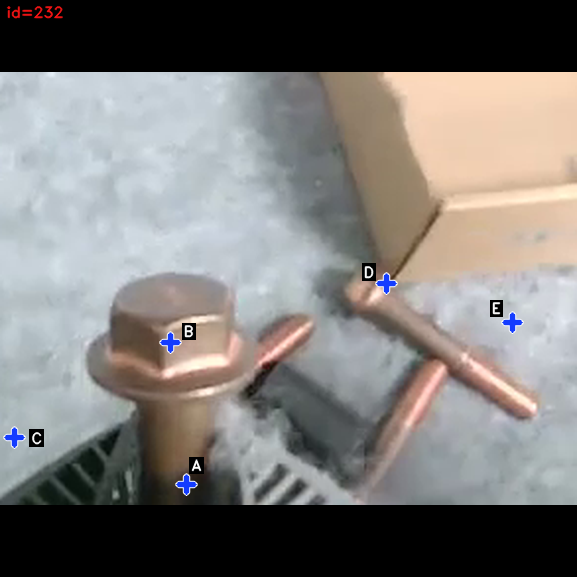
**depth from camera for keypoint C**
~0.260 m.

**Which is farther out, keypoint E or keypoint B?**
Keypoint E.

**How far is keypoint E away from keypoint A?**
~0.223 m.

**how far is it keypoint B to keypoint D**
~0.209 m.

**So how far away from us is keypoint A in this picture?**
~0.114 m.

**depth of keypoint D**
~0.309 m.

